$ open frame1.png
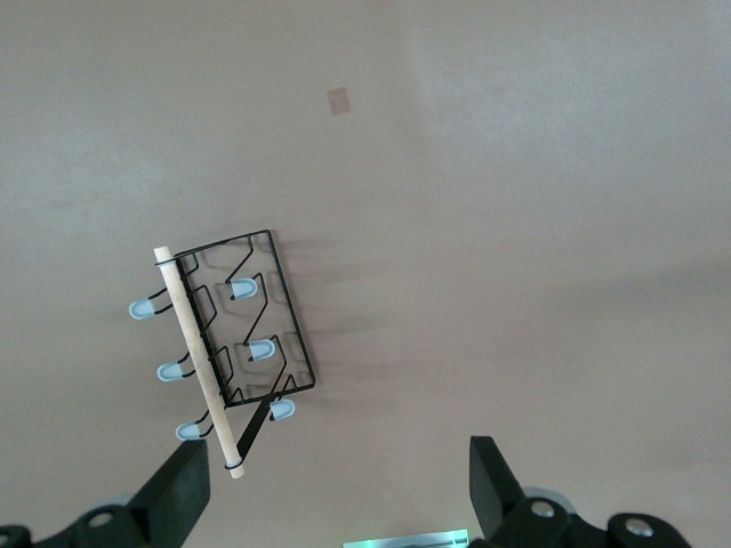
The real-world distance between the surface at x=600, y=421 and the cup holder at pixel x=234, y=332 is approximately twenty-one inches.
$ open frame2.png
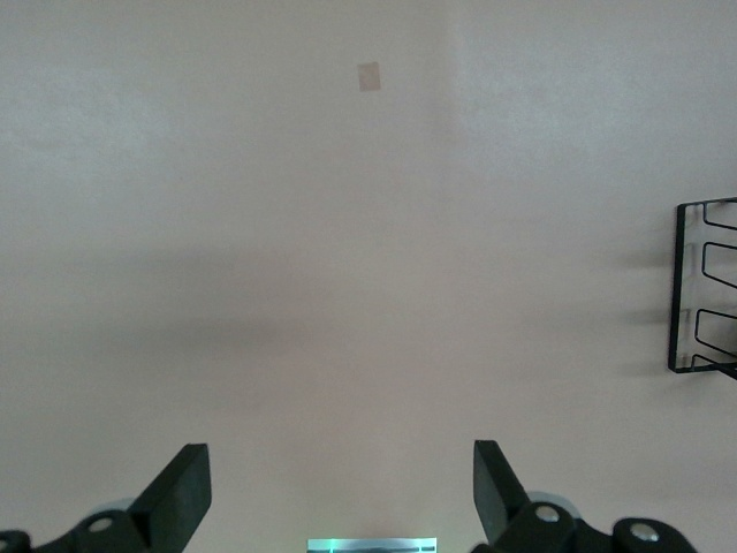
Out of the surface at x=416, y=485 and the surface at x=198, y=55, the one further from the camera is the surface at x=416, y=485.
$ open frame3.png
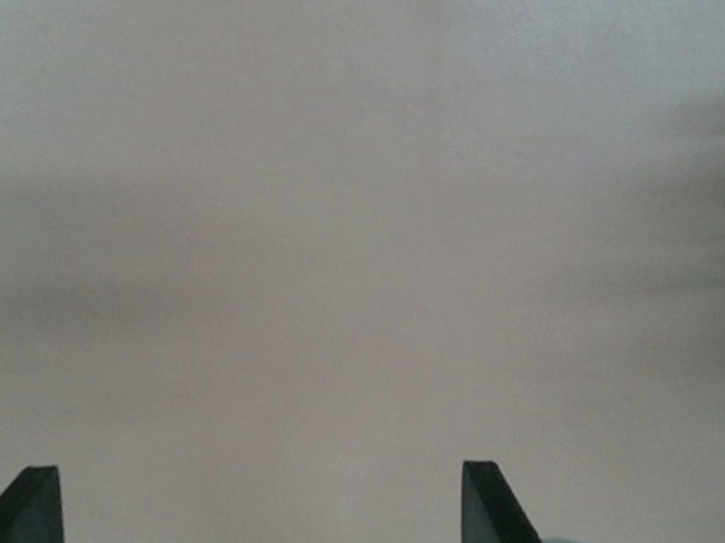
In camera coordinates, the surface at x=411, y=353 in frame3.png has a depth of twenty-four inches.
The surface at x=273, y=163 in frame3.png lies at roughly twenty-two inches from the camera.
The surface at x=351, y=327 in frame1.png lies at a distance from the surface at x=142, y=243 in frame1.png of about twelve inches.
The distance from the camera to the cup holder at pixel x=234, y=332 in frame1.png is twenty-four inches.
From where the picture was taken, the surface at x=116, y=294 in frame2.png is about twenty-two inches away.
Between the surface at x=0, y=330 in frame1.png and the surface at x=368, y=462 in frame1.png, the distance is twenty-two inches.
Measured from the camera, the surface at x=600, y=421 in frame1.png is twenty-five inches away.
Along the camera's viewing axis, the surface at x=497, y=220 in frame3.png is twenty-three inches out.
